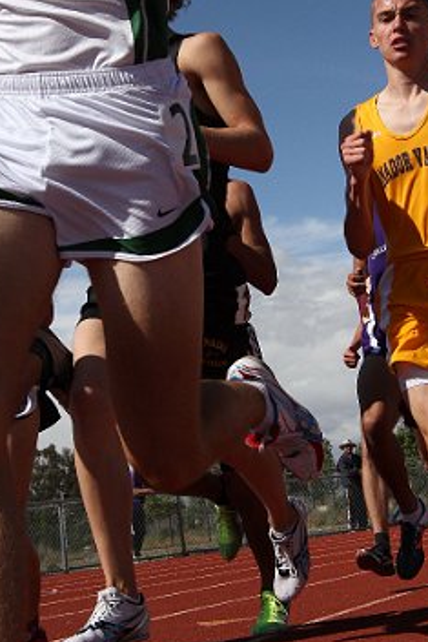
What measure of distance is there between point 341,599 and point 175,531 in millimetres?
11676

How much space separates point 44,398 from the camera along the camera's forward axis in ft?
18.9

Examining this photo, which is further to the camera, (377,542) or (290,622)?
(377,542)

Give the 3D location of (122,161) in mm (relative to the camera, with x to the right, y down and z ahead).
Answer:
(-181, -316, 2794)

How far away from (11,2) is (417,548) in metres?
4.86

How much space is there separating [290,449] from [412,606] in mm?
1589

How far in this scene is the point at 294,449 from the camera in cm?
540

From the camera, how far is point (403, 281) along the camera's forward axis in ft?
17.5

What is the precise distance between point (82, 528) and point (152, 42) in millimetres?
16810

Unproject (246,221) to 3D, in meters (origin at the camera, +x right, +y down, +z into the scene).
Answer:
(0.14, -0.42, 5.89)

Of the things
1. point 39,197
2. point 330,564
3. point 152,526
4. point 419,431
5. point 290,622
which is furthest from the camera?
point 152,526

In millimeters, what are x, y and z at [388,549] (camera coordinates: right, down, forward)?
(951, 1238, 7739)

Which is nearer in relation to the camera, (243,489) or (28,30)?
(28,30)

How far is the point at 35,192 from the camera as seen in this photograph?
2.72 meters

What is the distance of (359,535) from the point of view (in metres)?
20.4

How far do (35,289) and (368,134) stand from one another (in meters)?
2.61

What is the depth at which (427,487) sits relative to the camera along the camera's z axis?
2531 cm

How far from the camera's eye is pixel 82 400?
5.12 metres

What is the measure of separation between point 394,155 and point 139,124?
8.93 feet

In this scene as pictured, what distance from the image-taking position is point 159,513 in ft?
62.3

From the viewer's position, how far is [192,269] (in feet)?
9.44

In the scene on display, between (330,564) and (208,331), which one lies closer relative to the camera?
(208,331)

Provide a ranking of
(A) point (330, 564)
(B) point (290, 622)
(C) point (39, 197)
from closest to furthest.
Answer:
(C) point (39, 197), (B) point (290, 622), (A) point (330, 564)
